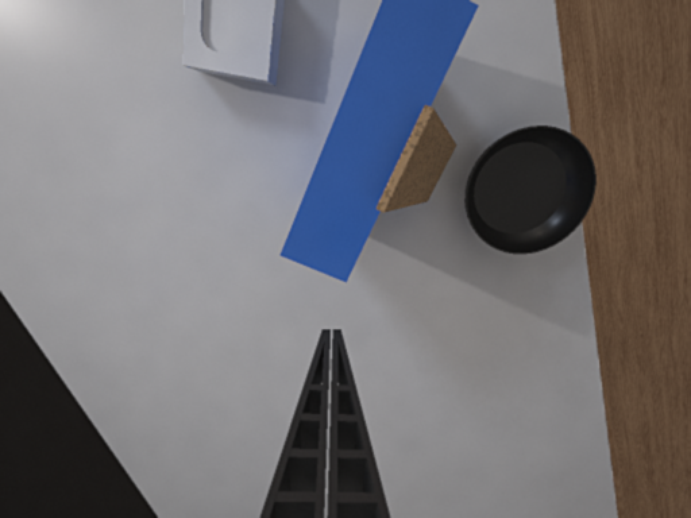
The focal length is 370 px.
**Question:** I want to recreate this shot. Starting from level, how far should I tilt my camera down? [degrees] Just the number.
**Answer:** 70

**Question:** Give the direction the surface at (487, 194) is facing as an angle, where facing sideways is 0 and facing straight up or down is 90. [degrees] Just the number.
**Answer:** 90

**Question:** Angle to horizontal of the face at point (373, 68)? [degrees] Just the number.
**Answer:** 0

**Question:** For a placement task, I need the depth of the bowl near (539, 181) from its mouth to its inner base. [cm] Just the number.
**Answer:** 1.8

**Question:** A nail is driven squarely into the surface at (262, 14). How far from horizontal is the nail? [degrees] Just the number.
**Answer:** 90

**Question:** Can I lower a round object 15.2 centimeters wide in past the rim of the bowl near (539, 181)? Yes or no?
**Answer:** no

